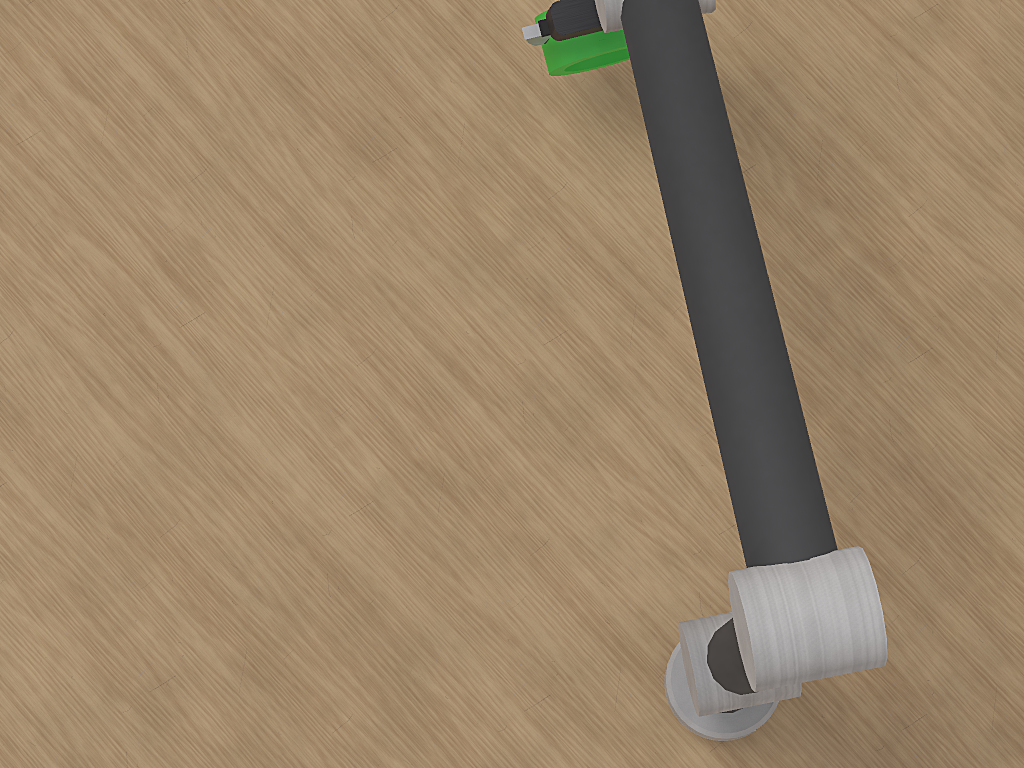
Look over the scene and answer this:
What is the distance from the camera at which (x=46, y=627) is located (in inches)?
86.71

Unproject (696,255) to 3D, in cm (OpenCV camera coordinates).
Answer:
(12.4, -8.6, 169.6)

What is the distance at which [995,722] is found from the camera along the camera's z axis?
2180mm

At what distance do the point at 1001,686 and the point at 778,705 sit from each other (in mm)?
194

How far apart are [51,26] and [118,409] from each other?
1.208ft

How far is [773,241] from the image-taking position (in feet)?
7.464

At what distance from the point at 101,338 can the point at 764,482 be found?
2.811 feet

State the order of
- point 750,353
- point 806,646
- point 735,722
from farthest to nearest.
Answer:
point 735,722, point 750,353, point 806,646

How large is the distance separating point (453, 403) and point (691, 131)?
0.562 metres

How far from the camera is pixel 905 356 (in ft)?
7.385

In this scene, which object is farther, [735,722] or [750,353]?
[735,722]

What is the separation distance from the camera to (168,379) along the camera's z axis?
225.0 centimetres

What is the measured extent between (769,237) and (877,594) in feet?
2.584

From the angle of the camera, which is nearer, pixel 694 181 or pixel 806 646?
pixel 806 646

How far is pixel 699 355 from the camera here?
1676mm

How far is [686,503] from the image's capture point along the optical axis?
2.223 meters

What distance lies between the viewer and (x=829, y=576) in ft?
5.053

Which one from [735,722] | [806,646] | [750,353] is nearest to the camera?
[806,646]

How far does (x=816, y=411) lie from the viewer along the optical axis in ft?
7.351

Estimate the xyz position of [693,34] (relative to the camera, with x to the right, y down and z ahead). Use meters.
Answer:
(0.129, -0.249, 1.800)

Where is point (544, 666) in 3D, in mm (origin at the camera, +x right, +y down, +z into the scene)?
(28, 245, 2193)

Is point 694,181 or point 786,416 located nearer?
point 786,416

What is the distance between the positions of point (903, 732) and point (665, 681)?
0.212m
